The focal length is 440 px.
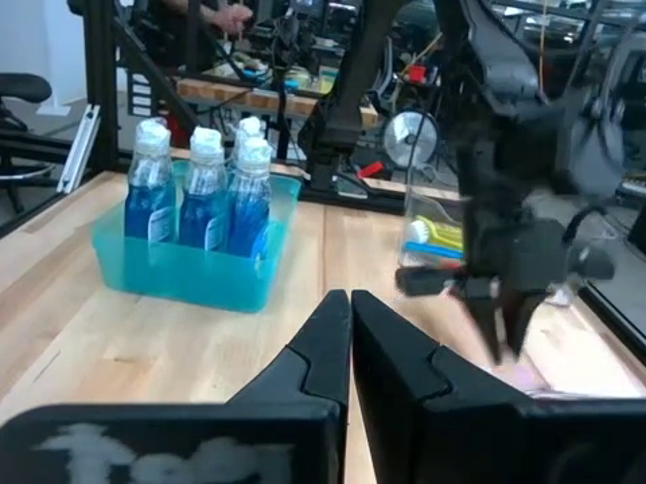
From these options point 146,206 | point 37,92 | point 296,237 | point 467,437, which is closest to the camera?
point 467,437

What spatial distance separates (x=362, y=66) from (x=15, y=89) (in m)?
2.082

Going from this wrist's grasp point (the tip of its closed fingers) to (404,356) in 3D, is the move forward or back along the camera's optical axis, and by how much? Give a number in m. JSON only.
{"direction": "back", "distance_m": 0.036}

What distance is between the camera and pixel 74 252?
49.2cm

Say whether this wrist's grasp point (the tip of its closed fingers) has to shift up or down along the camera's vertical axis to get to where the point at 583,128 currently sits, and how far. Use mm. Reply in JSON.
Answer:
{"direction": "up", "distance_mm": 96}

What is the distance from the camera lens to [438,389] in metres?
0.063

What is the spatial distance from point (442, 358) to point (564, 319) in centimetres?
53.8

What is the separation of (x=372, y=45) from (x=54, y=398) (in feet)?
1.809

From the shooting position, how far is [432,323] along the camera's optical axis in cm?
48.5

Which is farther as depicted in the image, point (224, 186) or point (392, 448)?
point (224, 186)

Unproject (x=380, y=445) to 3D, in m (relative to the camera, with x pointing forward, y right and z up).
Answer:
(0.082, 0.011, -0.038)

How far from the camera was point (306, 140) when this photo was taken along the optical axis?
74.0 cm

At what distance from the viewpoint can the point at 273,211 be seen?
2.137ft

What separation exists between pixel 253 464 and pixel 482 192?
0.367m

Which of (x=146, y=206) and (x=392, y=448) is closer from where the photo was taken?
(x=392, y=448)

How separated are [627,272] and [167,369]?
328.7 cm

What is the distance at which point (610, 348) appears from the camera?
1.596 feet

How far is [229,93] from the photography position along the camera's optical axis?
5.370ft

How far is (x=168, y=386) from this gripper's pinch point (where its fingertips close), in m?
0.288

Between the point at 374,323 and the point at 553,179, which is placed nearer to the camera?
the point at 374,323

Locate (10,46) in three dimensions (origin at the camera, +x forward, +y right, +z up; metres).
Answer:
(3.202, -2.329, 1.457)

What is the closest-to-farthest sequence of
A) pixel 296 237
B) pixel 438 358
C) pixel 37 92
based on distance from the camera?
pixel 438 358 → pixel 296 237 → pixel 37 92

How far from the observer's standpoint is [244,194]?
0.410 meters

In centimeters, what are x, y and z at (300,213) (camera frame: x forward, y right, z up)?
(70.1, -3.6, 4.6)

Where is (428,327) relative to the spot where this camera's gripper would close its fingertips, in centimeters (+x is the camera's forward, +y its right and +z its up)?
(37.0, 10.6, -7.4)

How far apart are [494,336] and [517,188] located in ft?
0.449

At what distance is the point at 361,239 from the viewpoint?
648mm
